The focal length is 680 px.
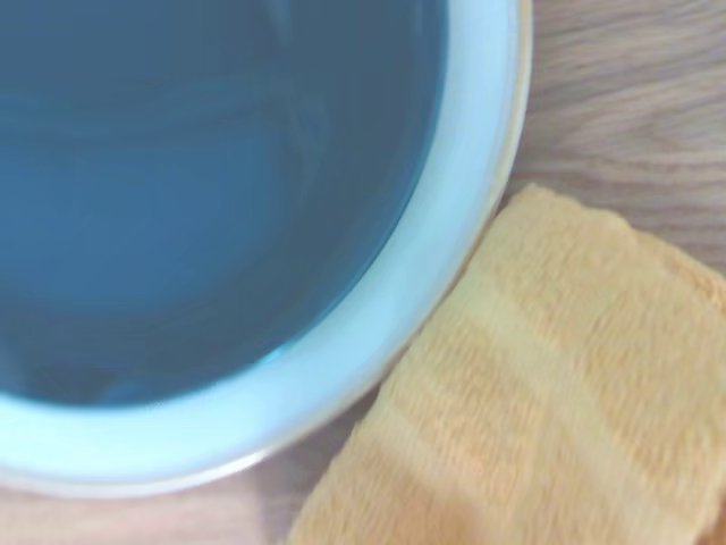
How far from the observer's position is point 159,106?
0.225 meters

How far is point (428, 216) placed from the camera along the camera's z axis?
0.659 feet

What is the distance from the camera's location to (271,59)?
8.67 inches

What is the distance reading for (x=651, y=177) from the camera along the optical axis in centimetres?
20.9

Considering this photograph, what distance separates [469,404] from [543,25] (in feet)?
0.387

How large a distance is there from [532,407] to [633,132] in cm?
9.2

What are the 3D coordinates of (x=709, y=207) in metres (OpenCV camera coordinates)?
(0.102, -0.021, 0.208)

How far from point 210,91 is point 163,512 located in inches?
5.63

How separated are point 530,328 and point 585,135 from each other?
6.8 cm

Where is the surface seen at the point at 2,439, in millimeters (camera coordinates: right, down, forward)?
(-117, 52, 218)

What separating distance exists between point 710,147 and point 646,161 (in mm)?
19

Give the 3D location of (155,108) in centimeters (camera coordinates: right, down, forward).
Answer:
(-7.1, -5.5, 22.5)

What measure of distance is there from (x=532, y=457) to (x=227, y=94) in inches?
5.71

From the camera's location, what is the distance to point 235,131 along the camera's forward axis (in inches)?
8.73

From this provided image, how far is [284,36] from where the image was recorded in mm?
219

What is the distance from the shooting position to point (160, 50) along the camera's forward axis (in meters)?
0.223

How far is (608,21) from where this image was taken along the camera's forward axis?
21.0 centimetres

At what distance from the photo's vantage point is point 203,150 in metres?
0.223
